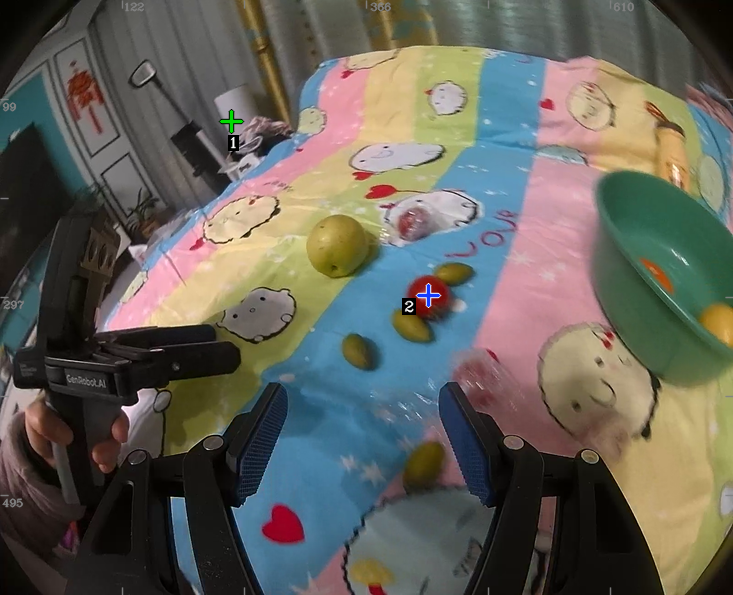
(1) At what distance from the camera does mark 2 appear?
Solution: About 19.3 cm from the camera.
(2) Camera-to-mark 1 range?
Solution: 90.3 cm from the camera.
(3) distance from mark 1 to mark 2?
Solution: It's about 123.6 cm.
